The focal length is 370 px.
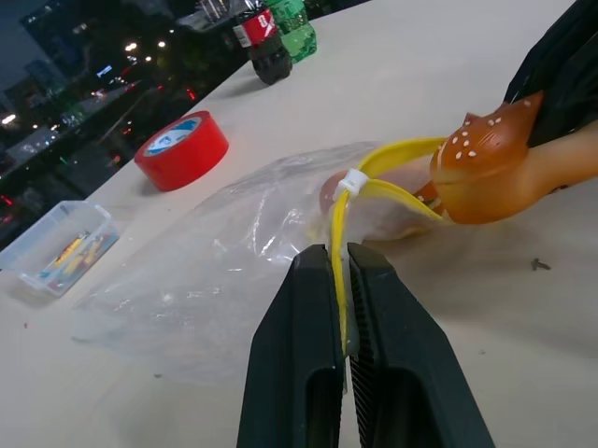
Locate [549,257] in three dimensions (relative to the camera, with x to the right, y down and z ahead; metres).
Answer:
(0.115, 0.013, 0.165)

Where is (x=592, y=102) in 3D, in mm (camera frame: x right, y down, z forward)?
(98, -42, 121)

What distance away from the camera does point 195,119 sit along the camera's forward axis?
448mm

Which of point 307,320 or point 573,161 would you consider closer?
point 307,320

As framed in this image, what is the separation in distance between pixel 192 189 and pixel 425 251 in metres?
0.284

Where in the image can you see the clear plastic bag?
(225, 242)

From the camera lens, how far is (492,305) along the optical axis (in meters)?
0.161

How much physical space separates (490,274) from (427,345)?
0.129m

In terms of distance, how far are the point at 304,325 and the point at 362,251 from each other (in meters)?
0.027

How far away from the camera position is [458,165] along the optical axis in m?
0.137

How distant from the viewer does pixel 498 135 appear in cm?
13.1

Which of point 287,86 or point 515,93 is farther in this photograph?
point 287,86

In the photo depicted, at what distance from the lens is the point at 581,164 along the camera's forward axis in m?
0.127

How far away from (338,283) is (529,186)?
0.096 m

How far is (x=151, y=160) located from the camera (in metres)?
0.412

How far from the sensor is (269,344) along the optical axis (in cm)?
6.6

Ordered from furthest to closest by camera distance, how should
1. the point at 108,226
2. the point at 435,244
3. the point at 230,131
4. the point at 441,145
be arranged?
the point at 230,131 > the point at 108,226 > the point at 435,244 > the point at 441,145

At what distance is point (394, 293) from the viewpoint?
73mm
